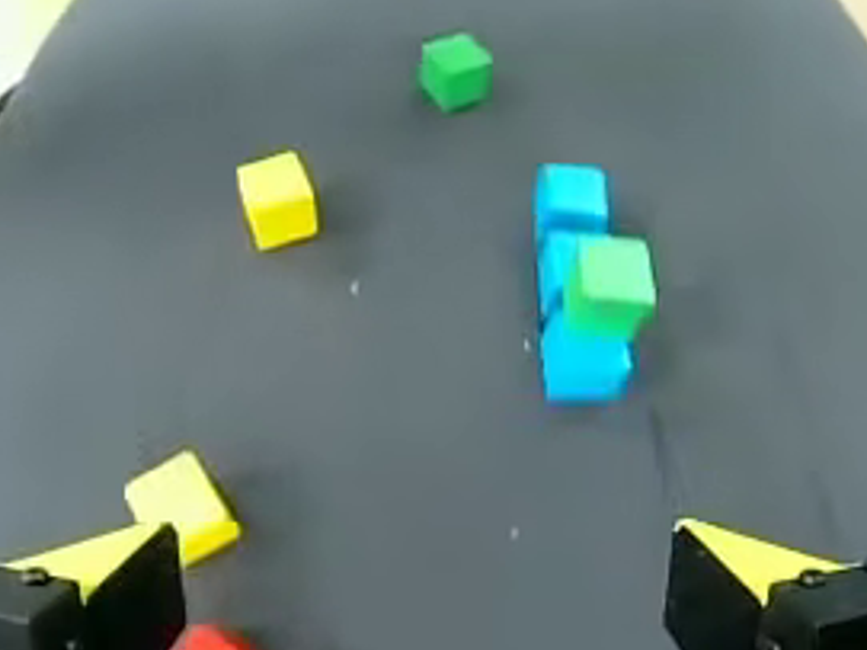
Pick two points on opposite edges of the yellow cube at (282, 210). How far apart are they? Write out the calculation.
Physical size ≈ 4.2 cm
Opposite edges: (266, 158), (291, 240)
Apparent size = √((291 − 266)² + (240 − 158)²) = 86 px
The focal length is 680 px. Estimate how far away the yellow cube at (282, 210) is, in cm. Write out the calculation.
Depth = focal length × physical size ÷ apparent size = 680 × 4.2 ÷ 86 = 33.2 cm
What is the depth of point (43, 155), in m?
0.345
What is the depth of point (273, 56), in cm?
40.2
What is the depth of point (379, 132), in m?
0.371
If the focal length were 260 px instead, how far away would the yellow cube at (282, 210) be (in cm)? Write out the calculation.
Depth = focal length × physical size ÷ apparent size = 260 × 4.2 ÷ 86 = 12.7 cm
